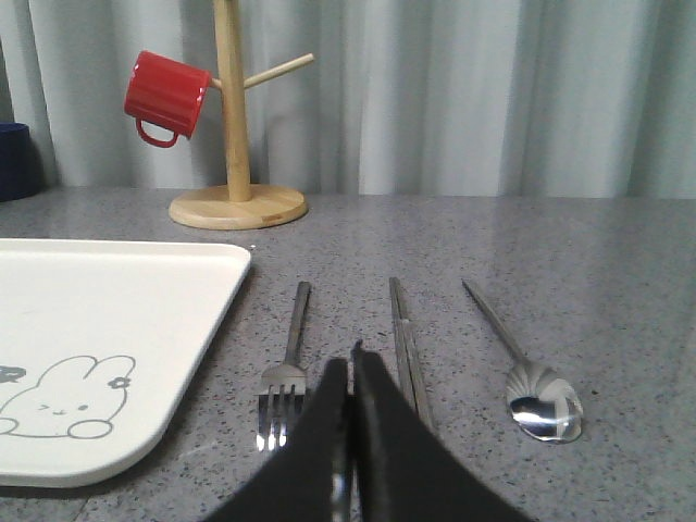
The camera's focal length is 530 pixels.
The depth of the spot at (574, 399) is 273 mm.
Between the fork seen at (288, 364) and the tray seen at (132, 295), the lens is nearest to the fork.
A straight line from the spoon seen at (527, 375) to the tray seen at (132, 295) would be 277 mm long.
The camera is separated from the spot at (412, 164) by 666 mm.
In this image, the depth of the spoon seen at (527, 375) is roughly 296 mm.
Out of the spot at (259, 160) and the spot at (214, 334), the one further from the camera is the spot at (259, 160).
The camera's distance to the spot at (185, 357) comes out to 318 mm.
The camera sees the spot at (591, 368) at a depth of 316 mm.
